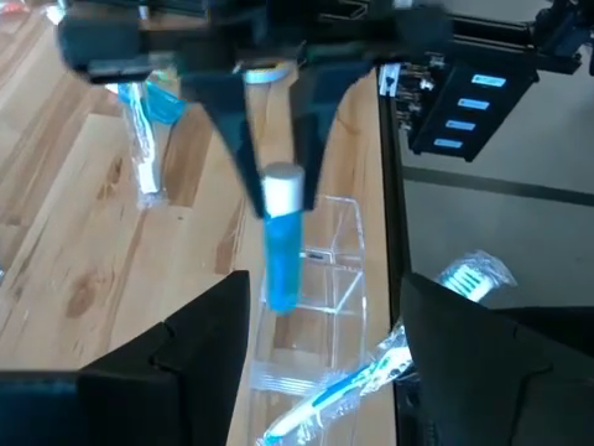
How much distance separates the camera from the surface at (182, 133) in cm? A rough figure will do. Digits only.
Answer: 43
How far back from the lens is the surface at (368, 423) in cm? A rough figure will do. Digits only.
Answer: 30
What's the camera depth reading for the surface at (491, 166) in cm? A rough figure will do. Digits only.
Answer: 166
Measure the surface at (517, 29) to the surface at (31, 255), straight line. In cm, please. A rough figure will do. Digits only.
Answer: 67
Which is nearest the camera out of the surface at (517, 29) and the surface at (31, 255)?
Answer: surface at (31, 255)
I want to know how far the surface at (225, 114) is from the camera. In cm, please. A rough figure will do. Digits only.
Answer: 19
